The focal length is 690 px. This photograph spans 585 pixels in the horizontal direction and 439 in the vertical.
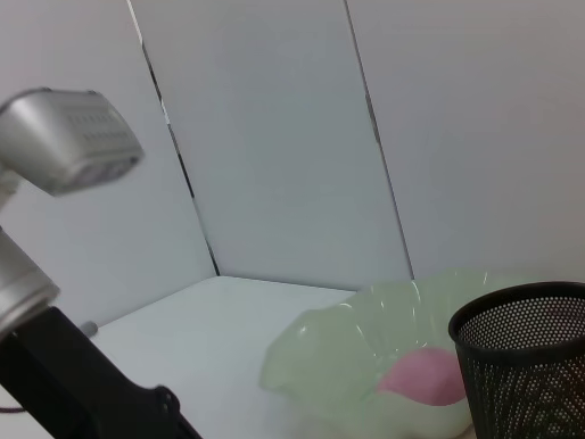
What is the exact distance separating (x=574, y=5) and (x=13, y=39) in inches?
25.58

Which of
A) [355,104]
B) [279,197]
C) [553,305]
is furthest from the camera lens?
[279,197]

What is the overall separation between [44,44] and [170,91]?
16.0 centimetres

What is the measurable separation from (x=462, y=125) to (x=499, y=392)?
322 millimetres

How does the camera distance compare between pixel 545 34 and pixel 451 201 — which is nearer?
pixel 545 34

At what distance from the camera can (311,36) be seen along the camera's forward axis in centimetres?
70.6

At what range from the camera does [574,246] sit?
56.0cm

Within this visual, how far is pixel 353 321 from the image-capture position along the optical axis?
580 mm

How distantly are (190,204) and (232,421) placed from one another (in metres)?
0.493

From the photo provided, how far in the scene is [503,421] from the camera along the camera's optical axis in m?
0.333

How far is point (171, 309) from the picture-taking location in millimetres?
929

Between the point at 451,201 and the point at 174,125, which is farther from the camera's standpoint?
the point at 174,125

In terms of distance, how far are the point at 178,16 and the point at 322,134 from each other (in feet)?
0.871

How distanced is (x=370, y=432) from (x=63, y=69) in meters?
0.648

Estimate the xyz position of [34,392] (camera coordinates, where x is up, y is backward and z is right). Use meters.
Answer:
(-0.084, -0.341, -0.124)

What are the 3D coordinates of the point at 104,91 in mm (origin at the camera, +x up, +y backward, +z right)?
(167, -924, -245)

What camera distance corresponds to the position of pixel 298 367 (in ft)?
1.724

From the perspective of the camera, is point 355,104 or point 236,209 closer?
point 355,104

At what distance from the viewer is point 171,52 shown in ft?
2.984

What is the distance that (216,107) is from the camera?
87.7cm

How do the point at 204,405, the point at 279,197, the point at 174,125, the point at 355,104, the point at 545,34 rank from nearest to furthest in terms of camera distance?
1. the point at 545,34
2. the point at 204,405
3. the point at 355,104
4. the point at 279,197
5. the point at 174,125

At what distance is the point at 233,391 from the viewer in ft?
2.013

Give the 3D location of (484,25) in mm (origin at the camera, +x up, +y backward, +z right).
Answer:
(155, -553, 154)
